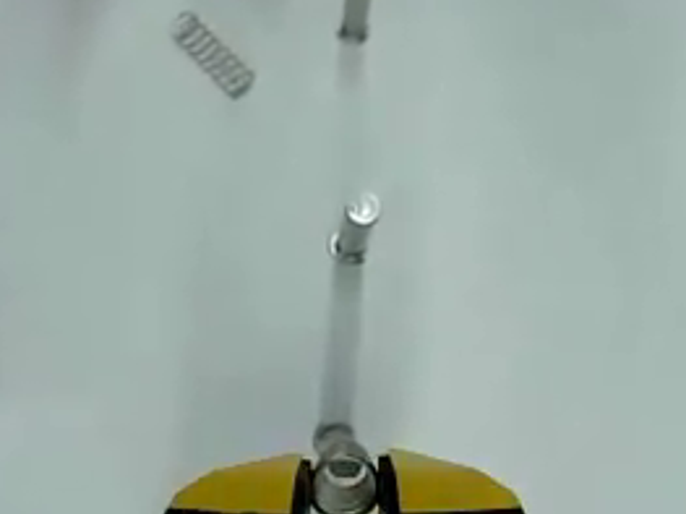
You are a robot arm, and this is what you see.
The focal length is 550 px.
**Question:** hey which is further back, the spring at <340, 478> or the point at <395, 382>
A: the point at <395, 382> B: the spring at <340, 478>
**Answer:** A

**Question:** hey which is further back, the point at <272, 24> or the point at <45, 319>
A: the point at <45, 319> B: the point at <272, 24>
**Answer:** B

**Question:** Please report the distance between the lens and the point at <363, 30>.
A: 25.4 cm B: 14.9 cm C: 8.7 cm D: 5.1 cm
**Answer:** A

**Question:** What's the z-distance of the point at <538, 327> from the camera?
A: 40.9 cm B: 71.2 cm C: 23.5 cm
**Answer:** C

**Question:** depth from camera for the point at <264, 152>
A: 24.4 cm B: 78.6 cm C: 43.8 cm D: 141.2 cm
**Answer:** A

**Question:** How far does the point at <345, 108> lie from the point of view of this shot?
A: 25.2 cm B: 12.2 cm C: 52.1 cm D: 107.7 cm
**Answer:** A

